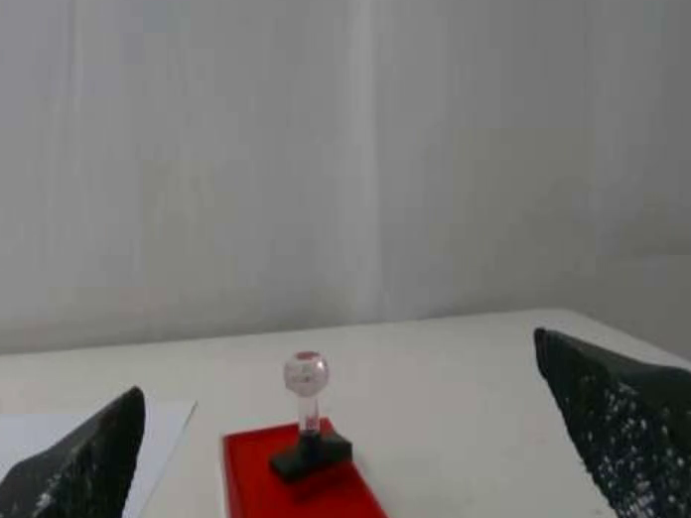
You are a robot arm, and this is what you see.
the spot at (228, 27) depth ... 23.5 inches
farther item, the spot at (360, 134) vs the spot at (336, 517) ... the spot at (360, 134)
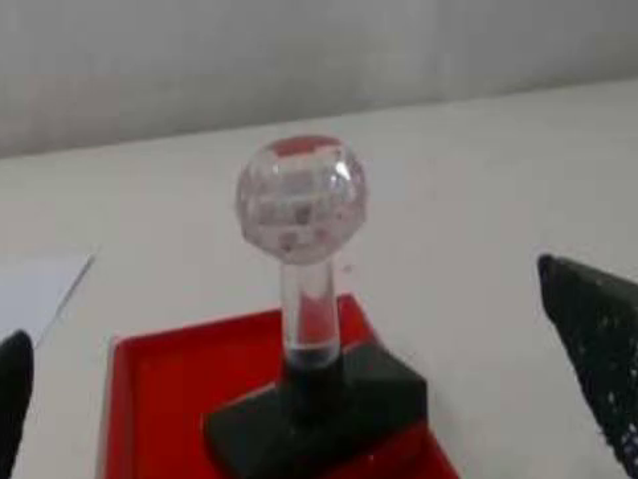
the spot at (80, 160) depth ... 17.2 inches
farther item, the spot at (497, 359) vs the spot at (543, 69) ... the spot at (543, 69)
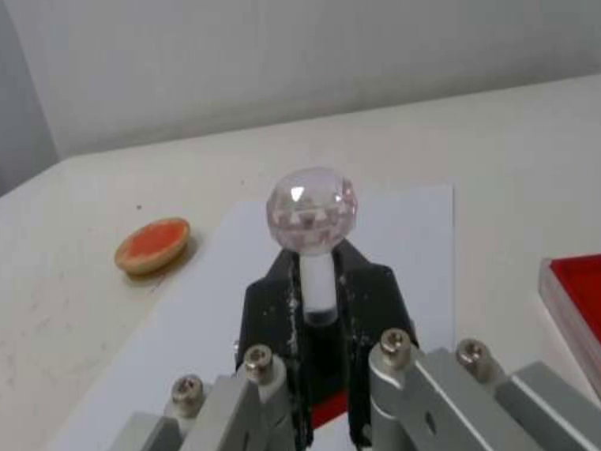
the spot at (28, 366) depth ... 9.8 inches
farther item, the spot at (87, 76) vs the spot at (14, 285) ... the spot at (87, 76)
